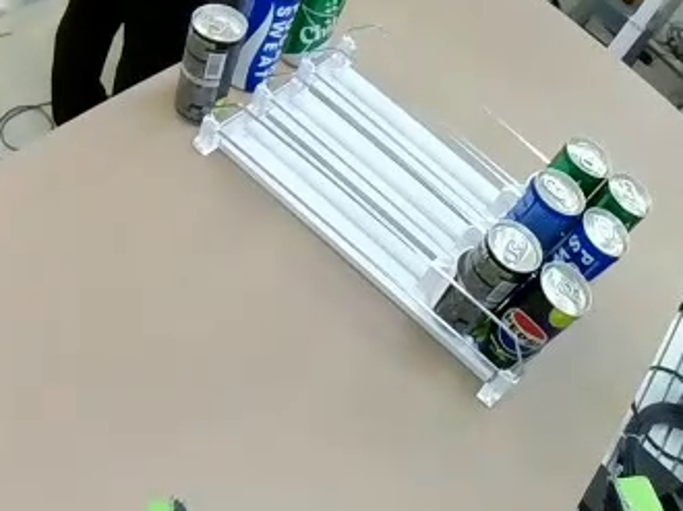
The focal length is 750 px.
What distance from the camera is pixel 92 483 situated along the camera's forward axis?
1.678ft

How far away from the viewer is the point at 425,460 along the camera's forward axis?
0.615 m

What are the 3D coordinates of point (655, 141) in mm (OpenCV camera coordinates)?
(458, -171, 1028)

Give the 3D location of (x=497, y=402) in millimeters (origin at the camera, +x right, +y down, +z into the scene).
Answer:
(145, 135, 676)

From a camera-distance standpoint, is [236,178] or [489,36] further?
[489,36]

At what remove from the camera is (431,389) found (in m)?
0.657

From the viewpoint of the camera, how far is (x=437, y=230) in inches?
29.80

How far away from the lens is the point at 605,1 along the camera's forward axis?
105.50 inches

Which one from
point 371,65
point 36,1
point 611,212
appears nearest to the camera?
point 611,212

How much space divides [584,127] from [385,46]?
0.964 feet

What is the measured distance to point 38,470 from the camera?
0.501m

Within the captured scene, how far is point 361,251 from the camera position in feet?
2.322

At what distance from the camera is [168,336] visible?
59.9cm

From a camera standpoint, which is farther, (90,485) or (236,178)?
(236,178)

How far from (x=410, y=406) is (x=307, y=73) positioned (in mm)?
381

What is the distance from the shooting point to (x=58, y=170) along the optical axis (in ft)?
2.127

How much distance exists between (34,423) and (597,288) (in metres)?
0.597

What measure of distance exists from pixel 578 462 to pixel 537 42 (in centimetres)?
64.4

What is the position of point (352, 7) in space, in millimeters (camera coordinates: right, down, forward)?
(15, -323, 940)

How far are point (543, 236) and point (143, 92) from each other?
41.7 centimetres

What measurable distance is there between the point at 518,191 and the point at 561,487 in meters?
0.341

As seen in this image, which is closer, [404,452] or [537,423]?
[404,452]

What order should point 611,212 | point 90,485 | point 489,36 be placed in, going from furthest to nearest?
point 489,36, point 611,212, point 90,485
